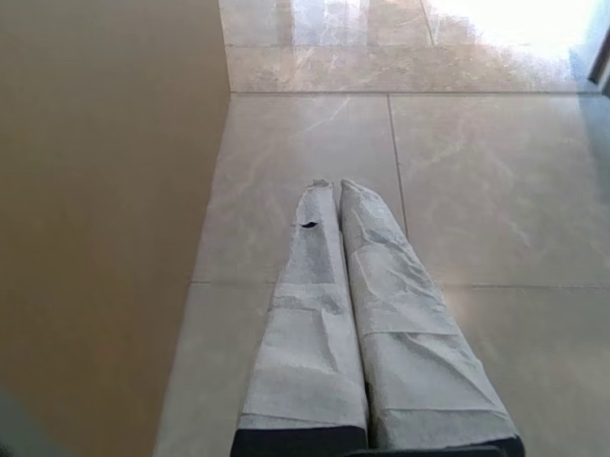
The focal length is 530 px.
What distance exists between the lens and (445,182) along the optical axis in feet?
3.696

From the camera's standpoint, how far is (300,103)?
4.391ft

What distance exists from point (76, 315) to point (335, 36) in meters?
1.302

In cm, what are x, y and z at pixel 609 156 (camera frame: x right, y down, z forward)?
(67.0, -15.9, 118.1)

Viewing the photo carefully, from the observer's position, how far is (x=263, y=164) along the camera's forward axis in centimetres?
117.1

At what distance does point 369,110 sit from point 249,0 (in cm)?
74.5

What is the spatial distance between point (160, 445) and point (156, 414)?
43 millimetres

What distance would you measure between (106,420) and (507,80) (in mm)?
1269

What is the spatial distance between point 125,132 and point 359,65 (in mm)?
966

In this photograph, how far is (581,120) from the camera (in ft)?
4.181

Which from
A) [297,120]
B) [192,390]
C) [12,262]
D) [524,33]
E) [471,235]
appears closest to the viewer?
[12,262]

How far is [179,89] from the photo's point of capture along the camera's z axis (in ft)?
2.866

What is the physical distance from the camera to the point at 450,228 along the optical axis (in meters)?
1.036

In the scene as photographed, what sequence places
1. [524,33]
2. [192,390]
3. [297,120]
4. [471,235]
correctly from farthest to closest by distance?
[524,33]
[297,120]
[471,235]
[192,390]

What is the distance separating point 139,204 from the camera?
685 millimetres

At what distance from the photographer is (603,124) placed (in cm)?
126.3

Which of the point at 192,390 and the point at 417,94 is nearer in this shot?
the point at 192,390

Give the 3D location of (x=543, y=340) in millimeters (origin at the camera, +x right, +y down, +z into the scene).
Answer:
(383, 180, 862)

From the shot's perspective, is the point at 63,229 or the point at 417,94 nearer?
the point at 63,229

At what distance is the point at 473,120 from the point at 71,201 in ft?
3.378

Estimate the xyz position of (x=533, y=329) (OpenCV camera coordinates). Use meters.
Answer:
(0.371, 0.165, 0.874)

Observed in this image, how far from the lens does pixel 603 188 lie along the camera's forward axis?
3.642ft

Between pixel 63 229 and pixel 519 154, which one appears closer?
pixel 63 229
